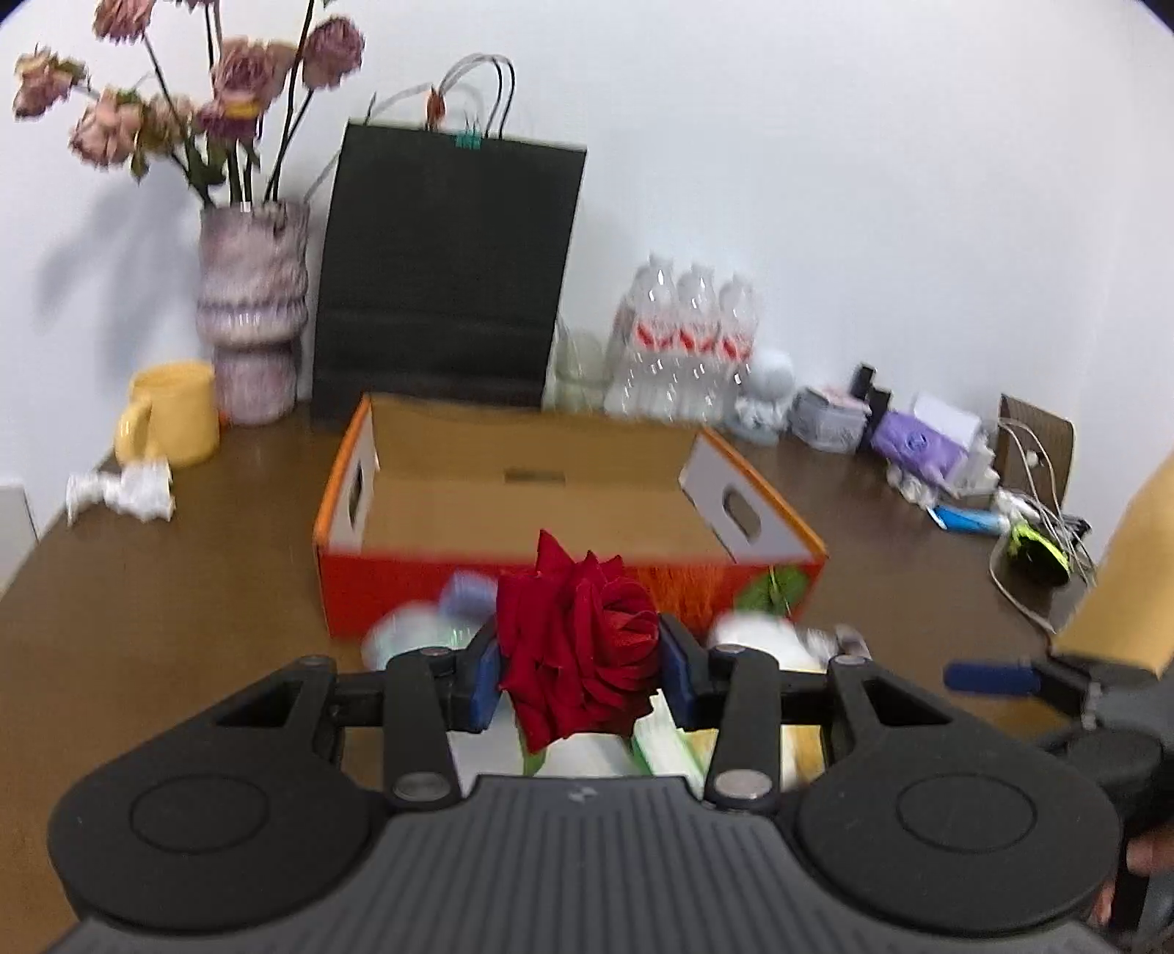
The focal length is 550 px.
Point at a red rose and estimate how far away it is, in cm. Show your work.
Position in the image: (577, 627)
Endpoints: (500, 644), (657, 634)
Size in the image = √((657 − 500)² + (644 − 634)²) = 157 px
Real size ≈ 3.8 cm
Depth = focal length × real size / size in the image = 550 × 3.8 / 157 = 13.3 cm
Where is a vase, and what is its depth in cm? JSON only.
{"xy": [250, 310], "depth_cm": 45.9}
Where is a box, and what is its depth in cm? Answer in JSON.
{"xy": [434, 492], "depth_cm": 47.2}
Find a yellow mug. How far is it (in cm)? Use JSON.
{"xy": [169, 419], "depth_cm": 39.8}
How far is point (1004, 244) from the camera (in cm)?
79.9
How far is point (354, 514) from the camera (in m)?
0.360
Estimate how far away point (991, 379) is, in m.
0.965
